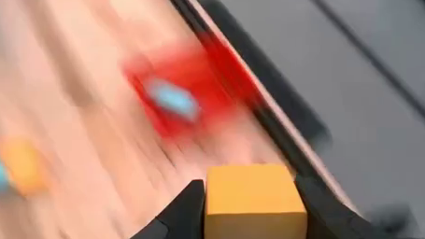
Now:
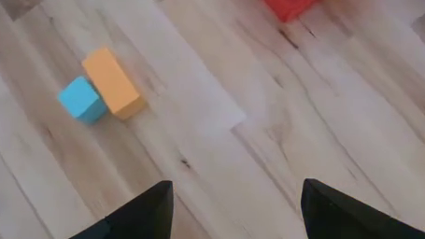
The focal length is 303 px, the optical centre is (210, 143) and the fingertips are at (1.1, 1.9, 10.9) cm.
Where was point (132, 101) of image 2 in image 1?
[33, 181]
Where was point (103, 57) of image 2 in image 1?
[18, 142]
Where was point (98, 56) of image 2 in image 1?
[15, 142]
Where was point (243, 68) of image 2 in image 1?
[127, 167]
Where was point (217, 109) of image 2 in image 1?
[101, 196]
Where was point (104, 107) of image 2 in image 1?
[7, 182]
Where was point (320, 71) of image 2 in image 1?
[181, 175]
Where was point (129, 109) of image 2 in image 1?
[29, 187]
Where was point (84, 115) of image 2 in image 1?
out of view
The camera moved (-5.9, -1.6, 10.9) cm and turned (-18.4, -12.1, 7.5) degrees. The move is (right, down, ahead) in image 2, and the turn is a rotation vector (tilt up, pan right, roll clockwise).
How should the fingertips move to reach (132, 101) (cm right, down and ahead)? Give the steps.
Same point in image 1: (33, 181)
Lens distortion: small, but the point shifts too little to triangulate reliably
Depth ≈ 27.0 cm
Right of the camera = (x − centre x) × depth / focal length = (132 − 210) × 27.0 / 303 = -7.0 cm
Down from the camera = (y − centre y) × depth / focal length = (101 − 143) × 27.0 / 303 = -3.7 cm
Offset = (right, down, depth) − fingertips = (-7.0, -3.7, 27.0) − (1.1, 1.9, 10.9) = (-8.1, -5.6, 16.1) cm
Between the fingers? no
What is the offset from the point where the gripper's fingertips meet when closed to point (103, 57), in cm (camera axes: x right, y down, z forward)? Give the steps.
Same point in image 1: (18, 142)
Lens distortion: small, but the point shifts too little to triangulate reliably
Depth ≈ 27.6 cm
Right of the camera ≈ -9.9 cm
Down from the camera ≈ -7.9 cm
Offset = (right, down, depth) − fingertips = (-9.9, -7.9, 27.6) − (1.1, 1.9, 10.9) = (-11.0, -9.8, 16.7) cm
Between the fingers? no
